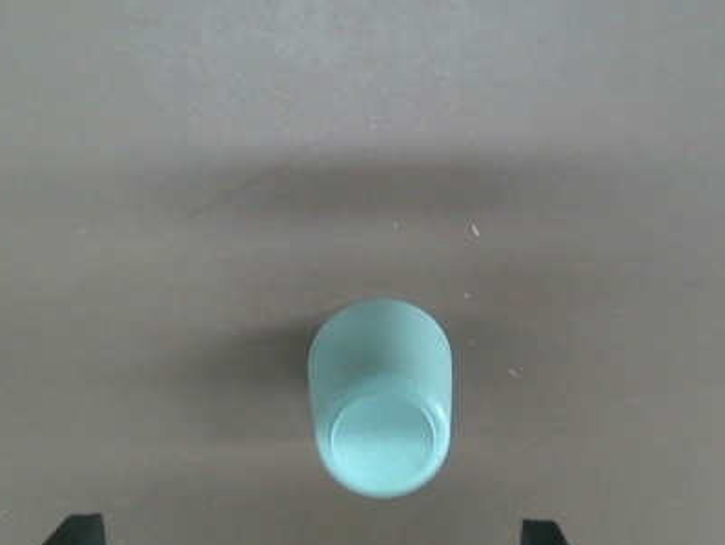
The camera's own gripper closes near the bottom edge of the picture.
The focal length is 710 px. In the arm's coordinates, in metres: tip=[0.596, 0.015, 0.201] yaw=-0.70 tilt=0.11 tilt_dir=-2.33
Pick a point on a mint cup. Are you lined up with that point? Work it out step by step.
Mint cup: at (381, 354)
Going straight down, the gripper lands at: (344, 306)
Error right in the image ≈ 0.018 m
Error up in the image ≈ -0.007 m
Image right, in the arm's axes = (cos(yaw), sin(yaw)) = (cos(-0.70), sin(-0.70)) = (0.765, -0.644)
Image up, in the arm's axes = (-sin(yaw), cos(yaw)) = (0.644, 0.765)
Move = error right * image right + error up * image up = 0.018 * (0.765, -0.644) + (-0.007) * (0.644, 0.765) = (0.009, -0.017) m
Target = tip + move = (0.596, 0.015) + (0.009, -0.017) = (0.605, -0.002) m
Length of the move = sqrt(0.009^2 + (-0.017)^2) = 0.019 m
Lined up (within 0.02 m)? 0.019 < 0.02, so yes
